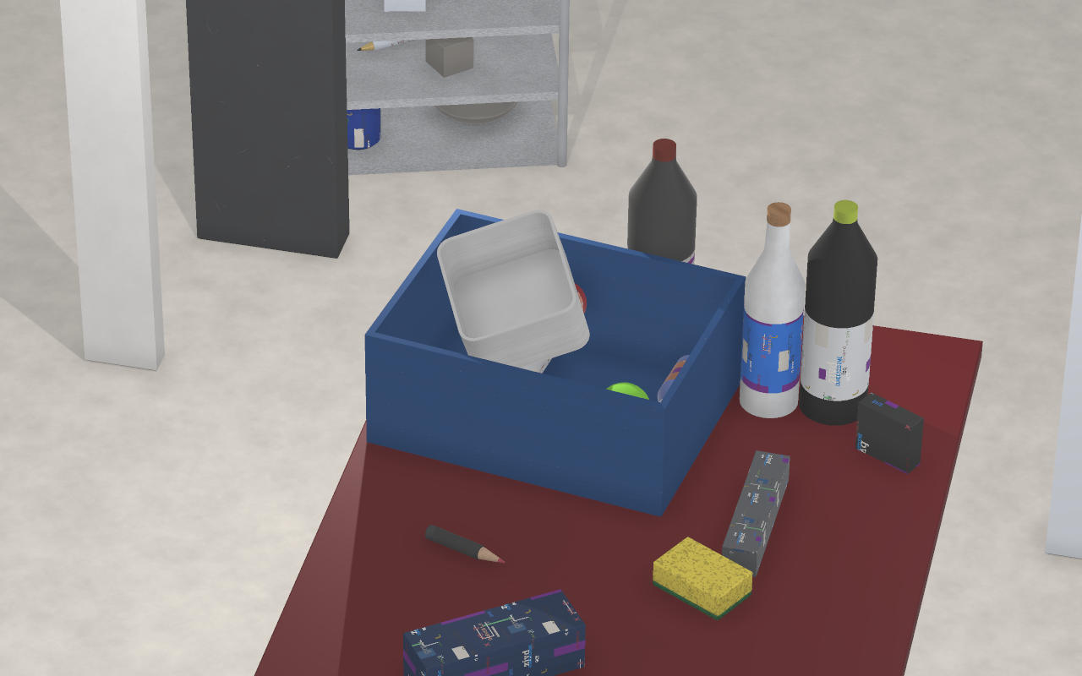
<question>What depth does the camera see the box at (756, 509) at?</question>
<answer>Around 16.5 ft.</answer>
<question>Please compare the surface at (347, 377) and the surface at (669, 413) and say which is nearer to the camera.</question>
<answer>The surface at (669, 413).</answer>
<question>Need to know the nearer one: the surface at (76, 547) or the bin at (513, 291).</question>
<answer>The bin at (513, 291).</answer>
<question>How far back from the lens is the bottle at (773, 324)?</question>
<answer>Around 16.9 ft.</answer>
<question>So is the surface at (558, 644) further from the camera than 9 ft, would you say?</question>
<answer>Yes.</answer>
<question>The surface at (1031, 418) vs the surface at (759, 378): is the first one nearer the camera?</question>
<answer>No.</answer>
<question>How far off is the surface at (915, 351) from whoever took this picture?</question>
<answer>Around 17.6 ft.</answer>
